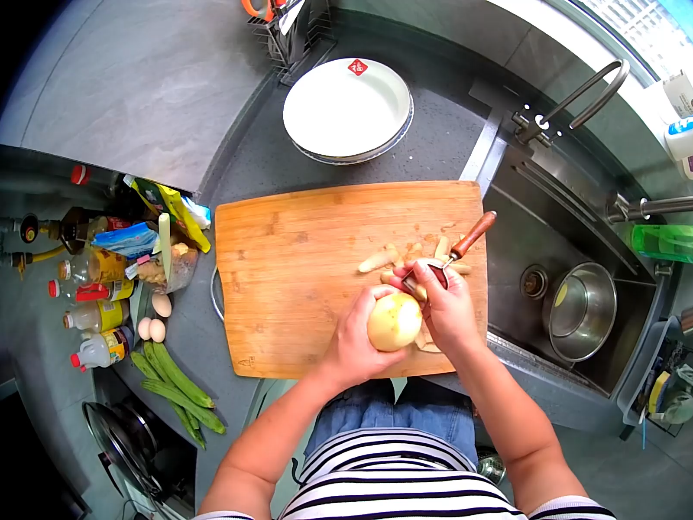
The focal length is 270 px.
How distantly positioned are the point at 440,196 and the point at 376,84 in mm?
228

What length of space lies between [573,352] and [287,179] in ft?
2.672

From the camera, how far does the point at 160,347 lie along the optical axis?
48.8 centimetres

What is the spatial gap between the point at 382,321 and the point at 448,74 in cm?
48.3

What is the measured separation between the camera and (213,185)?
0.462 meters

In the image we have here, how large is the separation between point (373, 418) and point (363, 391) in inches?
4.40

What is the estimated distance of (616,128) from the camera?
0.887 ft

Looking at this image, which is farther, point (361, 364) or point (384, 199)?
point (384, 199)

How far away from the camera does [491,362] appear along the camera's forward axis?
263mm

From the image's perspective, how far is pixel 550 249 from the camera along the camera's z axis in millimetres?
589

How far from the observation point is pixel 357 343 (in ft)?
0.997

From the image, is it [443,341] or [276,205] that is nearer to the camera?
[443,341]

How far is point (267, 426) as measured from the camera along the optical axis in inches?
11.14

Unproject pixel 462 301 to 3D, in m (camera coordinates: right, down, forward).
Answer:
(0.135, 0.049, 0.290)

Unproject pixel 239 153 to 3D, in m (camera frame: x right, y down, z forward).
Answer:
(-0.214, -0.206, 0.464)

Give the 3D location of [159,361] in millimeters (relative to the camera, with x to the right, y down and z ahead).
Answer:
(-447, 226, 478)

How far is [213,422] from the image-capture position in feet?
1.542

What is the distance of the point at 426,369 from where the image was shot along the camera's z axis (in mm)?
417

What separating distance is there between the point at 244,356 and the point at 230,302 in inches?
4.18

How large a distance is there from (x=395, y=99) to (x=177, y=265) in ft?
1.531

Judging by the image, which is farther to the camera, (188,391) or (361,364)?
(188,391)
